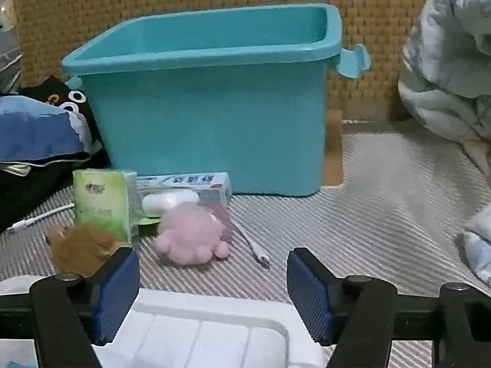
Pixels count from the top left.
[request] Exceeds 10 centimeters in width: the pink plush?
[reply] nope
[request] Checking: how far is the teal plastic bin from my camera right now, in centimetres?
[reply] 38.1 centimeters
